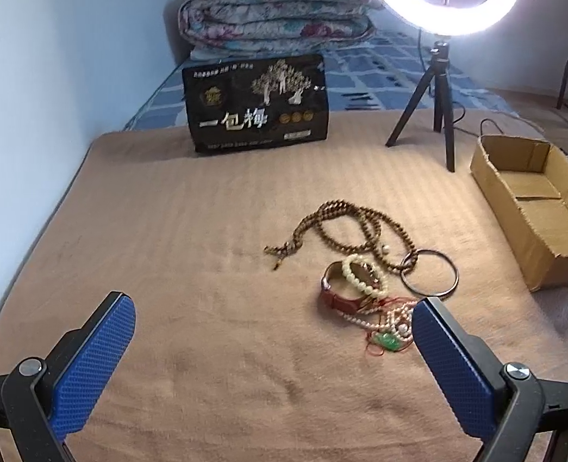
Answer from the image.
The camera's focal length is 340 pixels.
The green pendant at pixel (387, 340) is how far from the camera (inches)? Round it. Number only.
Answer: 12
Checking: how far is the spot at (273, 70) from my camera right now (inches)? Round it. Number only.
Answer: 20
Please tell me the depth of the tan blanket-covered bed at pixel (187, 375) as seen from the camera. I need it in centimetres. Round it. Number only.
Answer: 28
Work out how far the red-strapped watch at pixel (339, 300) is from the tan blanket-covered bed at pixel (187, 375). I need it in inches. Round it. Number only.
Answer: 6
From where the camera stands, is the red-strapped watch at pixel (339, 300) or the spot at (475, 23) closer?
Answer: red-strapped watch at pixel (339, 300)
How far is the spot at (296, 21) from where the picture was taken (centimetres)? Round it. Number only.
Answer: 103
